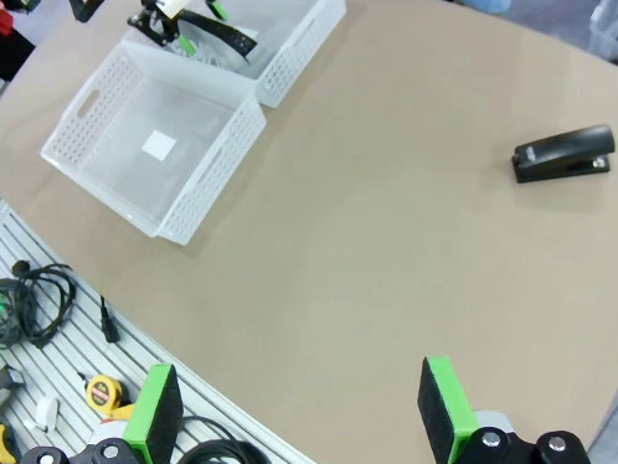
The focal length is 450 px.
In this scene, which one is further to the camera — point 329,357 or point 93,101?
point 93,101

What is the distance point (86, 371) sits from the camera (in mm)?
689

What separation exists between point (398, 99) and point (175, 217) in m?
0.303

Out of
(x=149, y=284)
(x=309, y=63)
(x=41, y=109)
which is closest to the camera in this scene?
(x=149, y=284)

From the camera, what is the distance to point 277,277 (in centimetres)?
50.3

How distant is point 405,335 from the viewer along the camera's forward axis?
0.445m

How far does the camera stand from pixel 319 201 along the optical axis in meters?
0.519

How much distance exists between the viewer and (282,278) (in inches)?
19.74

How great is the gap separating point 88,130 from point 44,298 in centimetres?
35.7

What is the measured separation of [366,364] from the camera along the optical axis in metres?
0.446

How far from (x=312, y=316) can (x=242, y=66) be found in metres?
0.375

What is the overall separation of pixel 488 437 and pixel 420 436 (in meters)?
0.352

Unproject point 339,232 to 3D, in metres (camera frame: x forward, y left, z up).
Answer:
(0.501, -0.034, -0.001)

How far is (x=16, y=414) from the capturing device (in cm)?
70.0

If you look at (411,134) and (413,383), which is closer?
(413,383)

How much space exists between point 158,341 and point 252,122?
0.959ft

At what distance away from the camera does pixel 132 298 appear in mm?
548

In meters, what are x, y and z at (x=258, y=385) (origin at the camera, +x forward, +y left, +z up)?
(0.468, 0.054, -0.166)

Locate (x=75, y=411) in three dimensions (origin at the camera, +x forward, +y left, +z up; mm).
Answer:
(669, 406, -311)

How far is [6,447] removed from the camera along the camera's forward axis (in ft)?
2.112

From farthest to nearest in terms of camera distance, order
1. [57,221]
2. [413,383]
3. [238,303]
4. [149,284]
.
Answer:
[57,221] → [149,284] → [238,303] → [413,383]

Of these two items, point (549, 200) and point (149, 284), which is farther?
point (149, 284)

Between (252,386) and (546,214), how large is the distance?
37.0 centimetres
